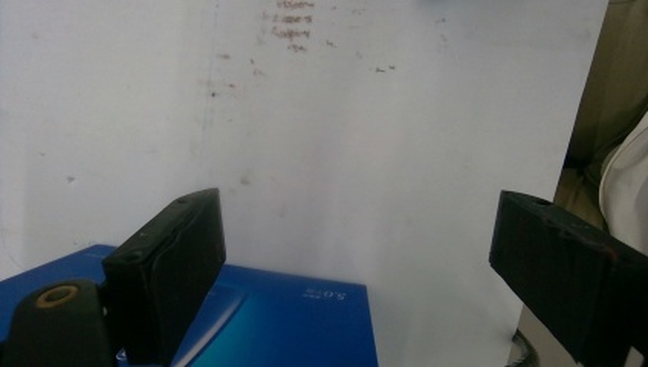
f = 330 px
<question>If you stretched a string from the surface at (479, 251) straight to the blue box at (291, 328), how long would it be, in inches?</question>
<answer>approximately 7 in</answer>
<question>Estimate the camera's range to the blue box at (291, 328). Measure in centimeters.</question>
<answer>approximately 21 cm</answer>
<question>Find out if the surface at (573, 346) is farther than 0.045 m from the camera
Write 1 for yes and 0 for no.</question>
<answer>1</answer>
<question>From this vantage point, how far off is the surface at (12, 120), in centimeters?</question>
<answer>approximately 28 cm</answer>
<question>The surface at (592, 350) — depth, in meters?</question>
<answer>approximately 0.07 m</answer>
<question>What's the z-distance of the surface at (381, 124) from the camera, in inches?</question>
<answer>approximately 11 in</answer>
